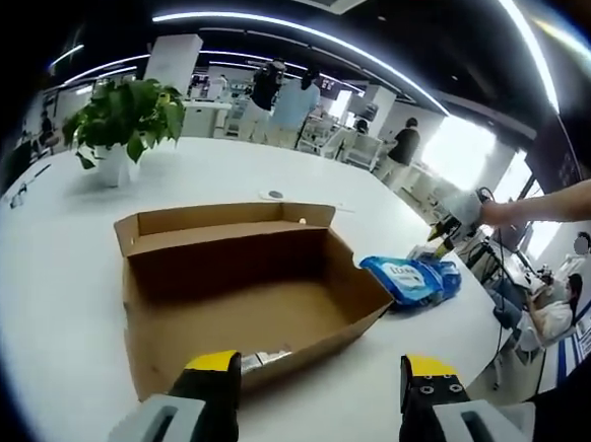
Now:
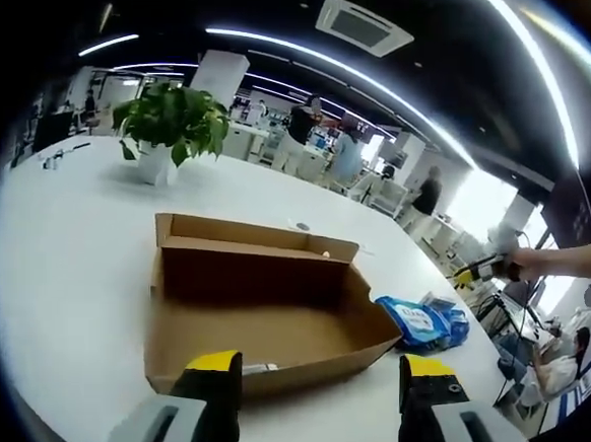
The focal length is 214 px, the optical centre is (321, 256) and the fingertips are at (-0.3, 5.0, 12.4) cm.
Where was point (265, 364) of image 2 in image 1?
[256, 353]
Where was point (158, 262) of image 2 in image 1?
[127, 273]
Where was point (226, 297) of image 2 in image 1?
[205, 288]
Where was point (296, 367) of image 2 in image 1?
[290, 354]
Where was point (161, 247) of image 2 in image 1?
[127, 257]
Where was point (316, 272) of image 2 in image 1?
[294, 243]
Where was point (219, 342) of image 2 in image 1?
[205, 337]
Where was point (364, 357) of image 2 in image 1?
[357, 327]
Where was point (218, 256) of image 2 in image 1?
[190, 249]
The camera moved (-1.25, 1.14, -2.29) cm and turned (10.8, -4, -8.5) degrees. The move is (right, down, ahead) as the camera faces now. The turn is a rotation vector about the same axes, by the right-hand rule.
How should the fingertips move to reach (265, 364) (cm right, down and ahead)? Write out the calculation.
In image 1: (256, 353)
Lens distortion: too large to triangulate
Estimated depth ≈ 23.5 cm
Right of the camera ≈ -6.9 cm
Down from the camera ≈ 13.3 cm
Offset = (right, down, depth) − fingertips = (-6.9, 13.3, 23.5) − (-0.3, 5.0, 12.4) = (-6.6, 8.3, 11.1) cm
If I closed now, would that point be between the fingertips? no
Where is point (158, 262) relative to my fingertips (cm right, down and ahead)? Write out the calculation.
In image 1: (127, 273)
Lens distortion: too large to triangulate
Estimated depth ≈ 17.7 cm
Right of the camera ≈ -17.0 cm
Down from the camera ≈ 0.5 cm
Offset = (right, down, depth) − fingertips = (-17.0, 0.5, 17.7) − (-0.3, 5.0, 12.4) = (-16.7, -4.5, 5.3) cm
If I closed now, would that point be between the fingertips? no
